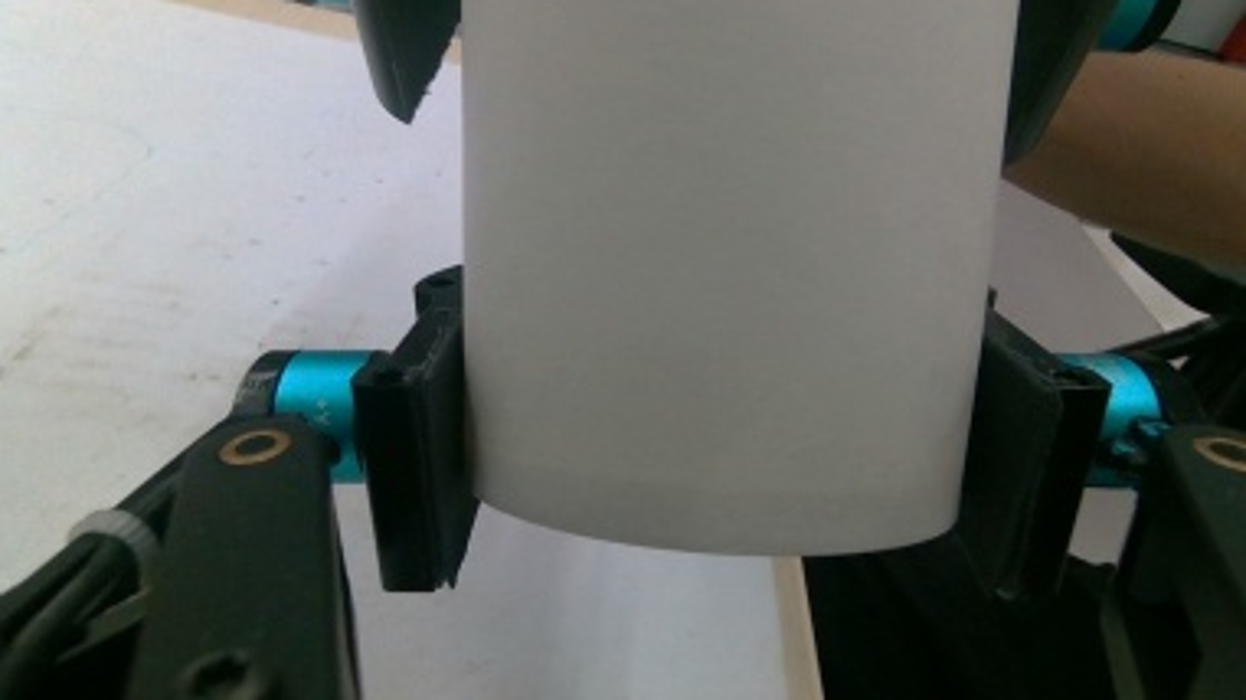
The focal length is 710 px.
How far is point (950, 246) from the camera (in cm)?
7.2
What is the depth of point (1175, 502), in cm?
6.2
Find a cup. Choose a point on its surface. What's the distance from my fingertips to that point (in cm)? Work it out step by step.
Where the fingertips would meet: pixel (692, 354), depth ~ 11.4 cm
Cup: pixel (724, 224), depth ~ 6.5 cm
Ahead = object depth - fingertip depth = 6.5 - 11.4 = -4.9 cm
Right of the fingertips ~ -0.1 cm
Down from the fingertips ~ -1.5 cm
Total distance = sqrt(ahead**2 + right**2 + down**2) = sqrt((-4.9)**2 + (-0.1)**2 + (-1.5)**2) = 5.1 cm
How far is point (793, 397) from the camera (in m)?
0.067
